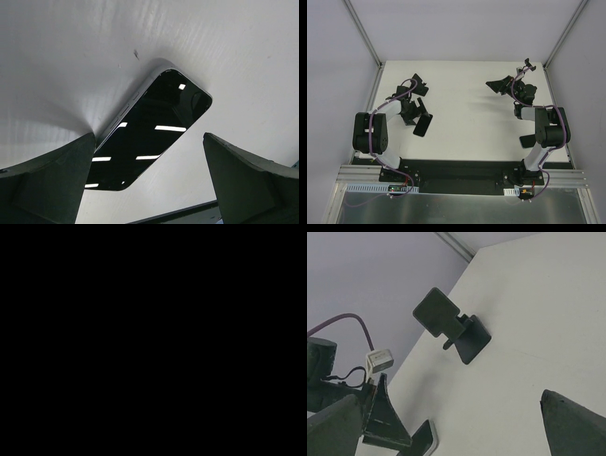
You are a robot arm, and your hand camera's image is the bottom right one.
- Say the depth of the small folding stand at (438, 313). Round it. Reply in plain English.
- In this image, the depth of the small folding stand at (438, 313) is roughly 56 cm.
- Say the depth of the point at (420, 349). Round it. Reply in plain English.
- In this image, the depth of the point at (420, 349) is roughly 80 cm.
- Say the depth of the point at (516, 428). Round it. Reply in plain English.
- In this image, the depth of the point at (516, 428) is roughly 38 cm.
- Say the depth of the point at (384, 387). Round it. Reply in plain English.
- In this image, the depth of the point at (384, 387) is roughly 50 cm.
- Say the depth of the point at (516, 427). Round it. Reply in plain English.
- In this image, the depth of the point at (516, 427) is roughly 38 cm.
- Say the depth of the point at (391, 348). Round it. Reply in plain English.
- In this image, the depth of the point at (391, 348) is roughly 89 cm.
